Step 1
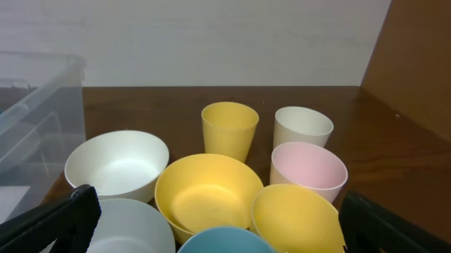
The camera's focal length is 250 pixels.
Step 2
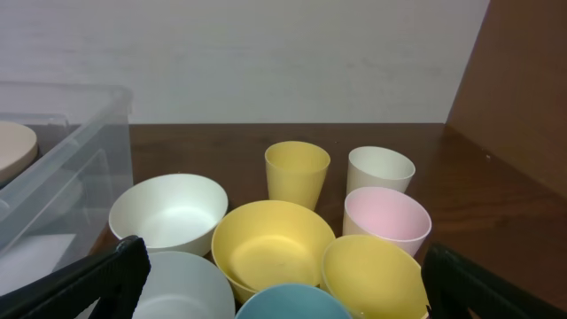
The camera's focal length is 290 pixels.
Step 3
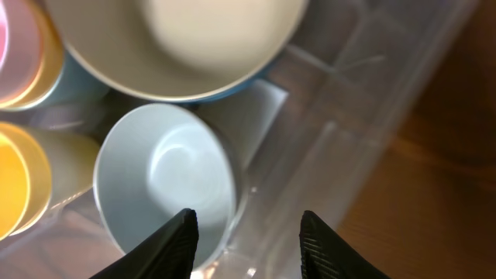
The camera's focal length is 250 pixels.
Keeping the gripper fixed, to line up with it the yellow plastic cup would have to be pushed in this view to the right.
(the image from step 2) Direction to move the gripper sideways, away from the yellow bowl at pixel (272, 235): right.
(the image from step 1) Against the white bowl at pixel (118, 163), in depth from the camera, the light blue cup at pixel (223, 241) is closer.
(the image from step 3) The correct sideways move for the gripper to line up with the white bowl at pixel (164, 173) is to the left.
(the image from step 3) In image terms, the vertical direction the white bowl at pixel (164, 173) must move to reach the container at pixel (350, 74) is up.
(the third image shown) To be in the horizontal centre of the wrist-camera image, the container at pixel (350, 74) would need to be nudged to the left.
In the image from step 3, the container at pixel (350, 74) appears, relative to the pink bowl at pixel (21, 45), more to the right.
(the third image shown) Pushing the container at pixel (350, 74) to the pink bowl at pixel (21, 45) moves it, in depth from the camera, closer
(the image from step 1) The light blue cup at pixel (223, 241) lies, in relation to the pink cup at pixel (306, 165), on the left side of it in the image.
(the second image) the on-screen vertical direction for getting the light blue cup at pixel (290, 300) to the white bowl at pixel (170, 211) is up
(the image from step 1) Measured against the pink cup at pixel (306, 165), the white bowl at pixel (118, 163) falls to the left in the image.
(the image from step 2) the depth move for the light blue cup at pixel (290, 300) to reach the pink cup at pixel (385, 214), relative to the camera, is farther
